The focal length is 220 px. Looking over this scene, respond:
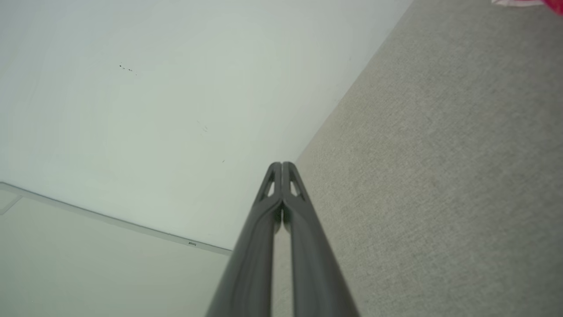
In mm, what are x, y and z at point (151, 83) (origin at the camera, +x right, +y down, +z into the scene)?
(-374, -209, 612)

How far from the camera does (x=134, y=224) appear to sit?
1090 millimetres

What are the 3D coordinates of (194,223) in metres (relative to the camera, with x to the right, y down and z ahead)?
(-0.420, 0.333, 1.038)

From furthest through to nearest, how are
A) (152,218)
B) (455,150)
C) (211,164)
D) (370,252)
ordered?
(152,218), (211,164), (370,252), (455,150)

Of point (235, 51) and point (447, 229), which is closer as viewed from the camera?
point (447, 229)

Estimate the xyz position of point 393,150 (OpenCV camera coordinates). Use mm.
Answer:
(118, -5, 223)

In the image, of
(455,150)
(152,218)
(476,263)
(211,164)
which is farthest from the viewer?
(152,218)

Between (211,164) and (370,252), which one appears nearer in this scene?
(370,252)

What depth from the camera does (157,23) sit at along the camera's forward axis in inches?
20.30

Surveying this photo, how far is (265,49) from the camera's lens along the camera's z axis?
0.533 meters

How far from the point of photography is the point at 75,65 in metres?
0.599

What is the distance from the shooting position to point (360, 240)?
8.67 inches

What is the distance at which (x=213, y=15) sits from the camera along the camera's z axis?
49.5cm

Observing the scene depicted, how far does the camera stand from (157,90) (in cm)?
62.4

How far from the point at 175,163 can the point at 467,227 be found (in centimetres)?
83.9

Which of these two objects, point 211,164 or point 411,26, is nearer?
point 411,26

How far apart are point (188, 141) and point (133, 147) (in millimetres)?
228

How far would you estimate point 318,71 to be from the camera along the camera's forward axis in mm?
555

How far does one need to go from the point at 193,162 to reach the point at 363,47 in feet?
2.148

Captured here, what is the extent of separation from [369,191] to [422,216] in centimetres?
6.5

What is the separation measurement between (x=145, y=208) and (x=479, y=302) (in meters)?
1.167

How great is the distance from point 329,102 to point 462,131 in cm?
45.8

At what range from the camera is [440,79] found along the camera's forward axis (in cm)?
20.1
